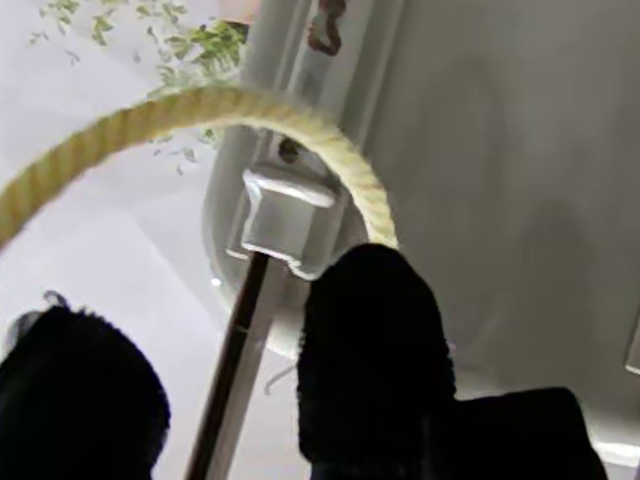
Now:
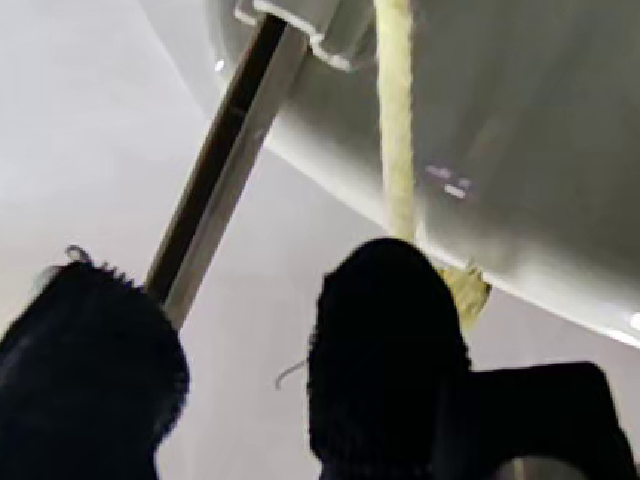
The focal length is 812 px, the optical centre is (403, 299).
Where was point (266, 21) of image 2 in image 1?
[254, 256]
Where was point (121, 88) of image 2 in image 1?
[127, 296]
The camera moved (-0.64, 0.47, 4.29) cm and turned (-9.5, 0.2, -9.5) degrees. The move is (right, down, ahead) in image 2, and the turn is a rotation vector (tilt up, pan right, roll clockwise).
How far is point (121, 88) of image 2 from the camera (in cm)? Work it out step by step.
Match in image 1: (127, 296)
Lens distortion: small
Corrected for the turn = (127, 296) rotated by (9.5, -0.2, 9.5) degrees = (134, 113)
Disparity in y = 113 - 88 = 25 px
Pixels from centre = 113 - 299 = -186 px
Depth = (focal length * move down - pixels from centre * move ahead) / disparity = (812 * 0.47 - (-186) * 4.29) / 25 = (381.64 - (-797.94)) / 25 = 1179.58 / 25 = 47.2 cm
